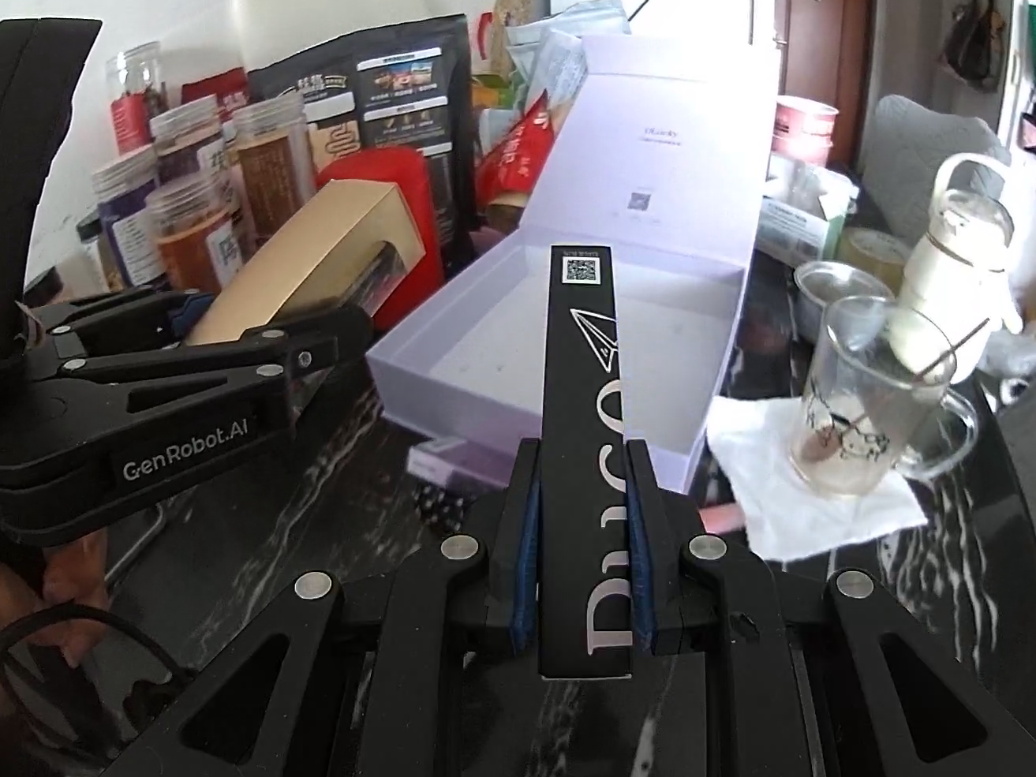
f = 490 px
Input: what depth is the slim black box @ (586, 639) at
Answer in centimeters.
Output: 7.8
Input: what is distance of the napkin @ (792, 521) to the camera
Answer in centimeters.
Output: 25.8
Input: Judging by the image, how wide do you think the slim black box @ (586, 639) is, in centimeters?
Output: 1.8
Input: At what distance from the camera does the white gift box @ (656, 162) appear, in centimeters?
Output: 45.6
